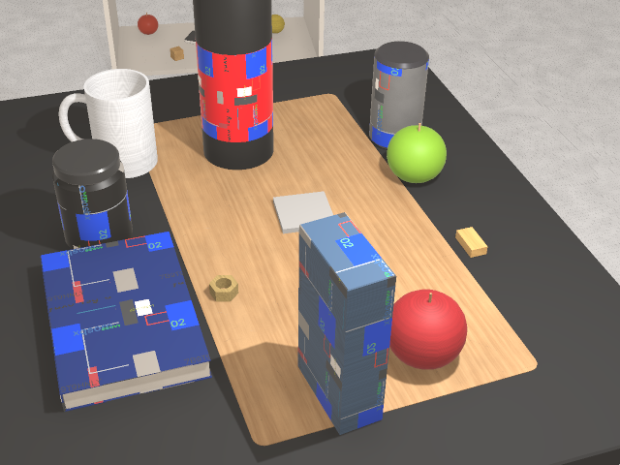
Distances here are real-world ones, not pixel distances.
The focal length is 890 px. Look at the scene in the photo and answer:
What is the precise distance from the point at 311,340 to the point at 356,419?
0.259ft

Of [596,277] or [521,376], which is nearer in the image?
[521,376]

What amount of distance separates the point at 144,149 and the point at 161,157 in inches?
1.90

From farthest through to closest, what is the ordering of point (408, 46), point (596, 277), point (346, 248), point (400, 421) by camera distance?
point (408, 46)
point (596, 277)
point (400, 421)
point (346, 248)

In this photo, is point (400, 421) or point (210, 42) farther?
point (210, 42)

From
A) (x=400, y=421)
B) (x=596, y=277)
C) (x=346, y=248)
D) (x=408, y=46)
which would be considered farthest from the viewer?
(x=408, y=46)

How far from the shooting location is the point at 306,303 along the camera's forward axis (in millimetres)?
764

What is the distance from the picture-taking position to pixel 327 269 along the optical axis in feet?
2.28

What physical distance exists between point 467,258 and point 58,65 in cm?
189.1

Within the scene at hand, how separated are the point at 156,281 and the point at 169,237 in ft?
0.23

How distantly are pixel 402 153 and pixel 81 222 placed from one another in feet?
1.21

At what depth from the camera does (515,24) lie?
9.190 feet

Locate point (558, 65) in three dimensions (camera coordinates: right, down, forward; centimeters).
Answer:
(72.5, -48.7, 259.5)

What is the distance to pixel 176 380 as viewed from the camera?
81.5 cm

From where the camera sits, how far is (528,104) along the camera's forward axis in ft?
7.94

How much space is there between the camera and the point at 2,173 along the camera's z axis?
42.31 inches

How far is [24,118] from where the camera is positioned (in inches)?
46.20

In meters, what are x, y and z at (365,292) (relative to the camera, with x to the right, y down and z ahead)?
(0.042, 0.045, 0.677)

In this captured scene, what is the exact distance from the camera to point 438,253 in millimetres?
968

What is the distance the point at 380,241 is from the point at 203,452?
33.2 cm

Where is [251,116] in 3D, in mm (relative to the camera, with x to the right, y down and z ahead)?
(-69, -136, 1045)

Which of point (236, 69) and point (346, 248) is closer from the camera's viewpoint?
point (346, 248)

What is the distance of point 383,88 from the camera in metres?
1.07
